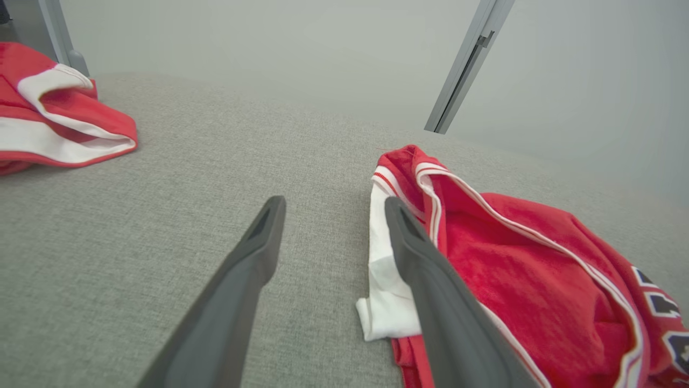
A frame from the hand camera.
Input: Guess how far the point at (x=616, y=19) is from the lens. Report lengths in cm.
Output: Around 53.0 centimeters.
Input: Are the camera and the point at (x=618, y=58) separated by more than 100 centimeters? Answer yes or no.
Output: No.
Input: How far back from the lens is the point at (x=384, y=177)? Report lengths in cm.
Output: Around 19.1 centimeters.
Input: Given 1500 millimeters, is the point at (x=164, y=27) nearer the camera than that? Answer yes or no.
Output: Yes.
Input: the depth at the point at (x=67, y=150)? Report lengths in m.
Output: Around 0.204 meters.
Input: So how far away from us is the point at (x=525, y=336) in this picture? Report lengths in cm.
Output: Around 14.4 centimeters.
